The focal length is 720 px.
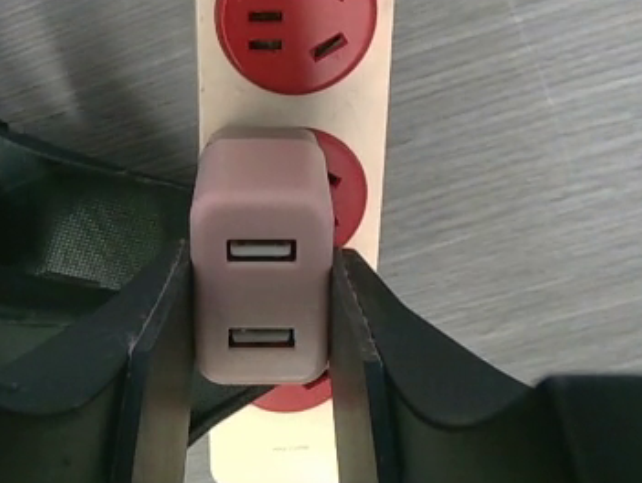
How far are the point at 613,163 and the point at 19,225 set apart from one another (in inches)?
7.23

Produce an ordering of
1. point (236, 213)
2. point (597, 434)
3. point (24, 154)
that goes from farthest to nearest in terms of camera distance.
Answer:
point (24, 154), point (236, 213), point (597, 434)

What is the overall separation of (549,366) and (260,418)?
104 millimetres

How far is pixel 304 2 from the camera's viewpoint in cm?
14.9

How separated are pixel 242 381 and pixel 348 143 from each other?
2.40 inches

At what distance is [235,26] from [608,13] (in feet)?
0.404

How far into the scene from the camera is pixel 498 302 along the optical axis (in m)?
0.243

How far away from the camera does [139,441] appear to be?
0.079 m

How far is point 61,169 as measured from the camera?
20.8cm

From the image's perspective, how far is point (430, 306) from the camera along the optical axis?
0.245 m

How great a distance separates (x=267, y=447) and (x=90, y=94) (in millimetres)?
126

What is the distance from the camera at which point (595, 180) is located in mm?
228

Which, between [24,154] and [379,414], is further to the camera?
[24,154]

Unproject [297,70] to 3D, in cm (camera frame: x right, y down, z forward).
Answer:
(-0.5, -3.8, 15.5)

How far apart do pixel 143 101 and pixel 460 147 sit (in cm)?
10.4

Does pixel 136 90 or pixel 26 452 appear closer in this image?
pixel 26 452

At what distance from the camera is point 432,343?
0.094 metres

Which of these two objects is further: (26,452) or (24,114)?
(24,114)

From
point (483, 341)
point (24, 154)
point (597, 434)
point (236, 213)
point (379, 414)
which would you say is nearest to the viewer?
point (597, 434)

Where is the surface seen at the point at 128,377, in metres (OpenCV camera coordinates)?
(-0.022, 0.016, 0.083)

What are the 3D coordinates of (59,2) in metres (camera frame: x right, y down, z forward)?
(-0.086, -0.078, 0.223)

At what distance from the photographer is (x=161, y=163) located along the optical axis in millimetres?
237

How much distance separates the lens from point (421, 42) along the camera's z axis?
21.9 centimetres
